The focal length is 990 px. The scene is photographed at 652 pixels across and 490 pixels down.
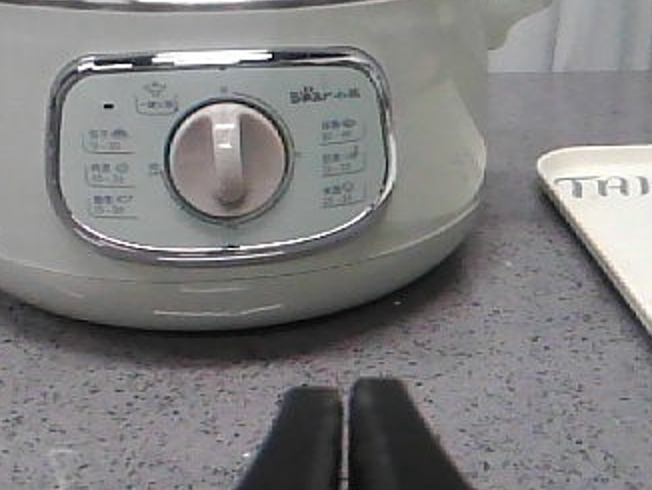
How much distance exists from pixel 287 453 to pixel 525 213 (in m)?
0.429

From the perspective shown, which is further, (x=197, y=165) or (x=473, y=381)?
(x=473, y=381)

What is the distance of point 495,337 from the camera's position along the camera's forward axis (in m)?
0.392

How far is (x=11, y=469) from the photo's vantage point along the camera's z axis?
0.319 m

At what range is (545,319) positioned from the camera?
0.406m

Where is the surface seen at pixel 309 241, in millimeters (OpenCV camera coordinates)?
(-6, -1, 347)

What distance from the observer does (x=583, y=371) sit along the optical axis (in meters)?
0.369

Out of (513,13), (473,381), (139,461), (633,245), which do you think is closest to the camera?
(139,461)

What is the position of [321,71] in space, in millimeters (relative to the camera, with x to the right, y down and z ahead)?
(-2, -59, 330)

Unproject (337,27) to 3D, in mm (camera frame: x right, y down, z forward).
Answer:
(4, -74, 333)

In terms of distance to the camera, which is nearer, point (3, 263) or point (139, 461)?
point (139, 461)

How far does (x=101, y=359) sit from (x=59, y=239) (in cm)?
5.4

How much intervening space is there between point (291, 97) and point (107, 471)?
134mm

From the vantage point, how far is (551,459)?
0.322m

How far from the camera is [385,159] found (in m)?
0.352

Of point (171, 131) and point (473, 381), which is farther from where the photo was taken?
point (473, 381)

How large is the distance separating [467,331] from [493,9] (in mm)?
136

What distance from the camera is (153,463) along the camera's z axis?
320 mm

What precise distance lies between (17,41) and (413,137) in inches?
5.63

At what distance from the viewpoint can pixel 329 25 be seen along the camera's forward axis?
33.2cm

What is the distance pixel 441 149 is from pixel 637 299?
98mm

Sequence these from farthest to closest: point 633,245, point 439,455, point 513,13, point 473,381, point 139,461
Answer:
1. point 633,245
2. point 513,13
3. point 473,381
4. point 139,461
5. point 439,455

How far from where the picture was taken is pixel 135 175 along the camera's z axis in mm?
331
